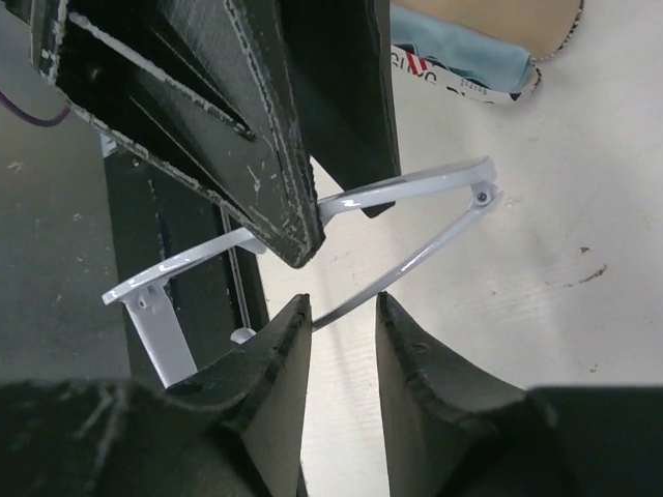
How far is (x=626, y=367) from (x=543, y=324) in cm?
5.0

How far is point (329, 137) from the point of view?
0.160 m

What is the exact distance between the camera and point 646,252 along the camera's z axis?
0.252 m

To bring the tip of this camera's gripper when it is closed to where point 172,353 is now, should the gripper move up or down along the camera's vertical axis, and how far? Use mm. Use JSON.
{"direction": "down", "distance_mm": 20}

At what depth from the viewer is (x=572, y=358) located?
10.31 inches

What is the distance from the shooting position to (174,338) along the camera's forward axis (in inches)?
6.99

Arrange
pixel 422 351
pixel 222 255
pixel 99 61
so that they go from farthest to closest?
pixel 222 255
pixel 99 61
pixel 422 351

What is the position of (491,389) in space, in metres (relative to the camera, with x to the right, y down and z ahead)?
(0.026, 0.023, 0.071)

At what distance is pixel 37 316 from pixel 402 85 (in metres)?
0.462

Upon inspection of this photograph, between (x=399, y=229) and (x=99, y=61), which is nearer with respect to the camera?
(x=99, y=61)

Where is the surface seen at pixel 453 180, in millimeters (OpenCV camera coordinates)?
(33, -18, 119)

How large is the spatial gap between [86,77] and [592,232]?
270 mm

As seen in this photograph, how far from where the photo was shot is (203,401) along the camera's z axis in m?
0.066

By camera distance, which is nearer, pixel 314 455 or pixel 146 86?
pixel 146 86

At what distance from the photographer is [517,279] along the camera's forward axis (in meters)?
0.281

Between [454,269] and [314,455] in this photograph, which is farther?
[314,455]

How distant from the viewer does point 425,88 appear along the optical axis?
1.062 ft

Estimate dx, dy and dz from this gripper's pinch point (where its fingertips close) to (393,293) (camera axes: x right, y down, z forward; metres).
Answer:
(0.041, 0.011, 0.168)

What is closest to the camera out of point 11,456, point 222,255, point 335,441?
point 11,456

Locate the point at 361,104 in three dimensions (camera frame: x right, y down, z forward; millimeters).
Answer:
(10, -48, 150)

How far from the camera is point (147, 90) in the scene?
117 millimetres

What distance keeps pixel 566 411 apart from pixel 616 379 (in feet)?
0.902

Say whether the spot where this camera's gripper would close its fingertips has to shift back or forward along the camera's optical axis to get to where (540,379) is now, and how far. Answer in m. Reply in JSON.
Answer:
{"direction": "forward", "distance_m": 0.119}

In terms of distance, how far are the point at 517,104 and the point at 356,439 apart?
10.19 inches

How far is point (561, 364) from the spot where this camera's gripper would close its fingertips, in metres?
0.186

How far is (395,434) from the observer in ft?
0.295

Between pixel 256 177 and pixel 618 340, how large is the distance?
9.64 inches
